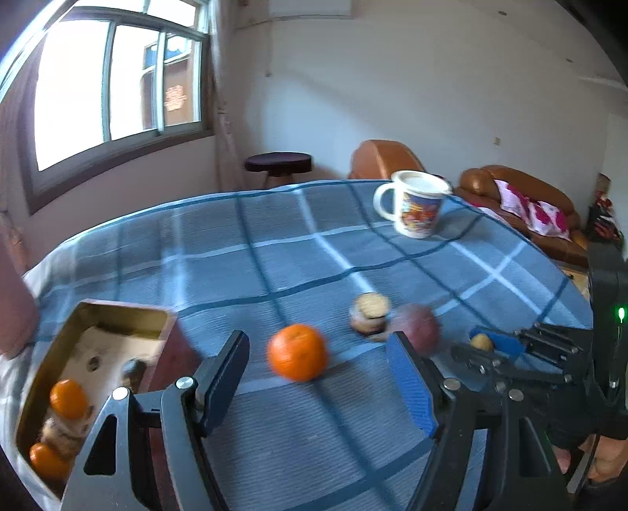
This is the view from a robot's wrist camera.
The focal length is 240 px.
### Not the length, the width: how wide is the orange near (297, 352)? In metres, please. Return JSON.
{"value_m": 0.05}

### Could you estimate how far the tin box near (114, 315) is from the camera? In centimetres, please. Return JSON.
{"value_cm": 18}

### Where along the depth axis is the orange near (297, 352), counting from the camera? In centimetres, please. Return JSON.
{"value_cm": 17}

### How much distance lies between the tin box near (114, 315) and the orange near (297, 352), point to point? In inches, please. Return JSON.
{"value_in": 8}

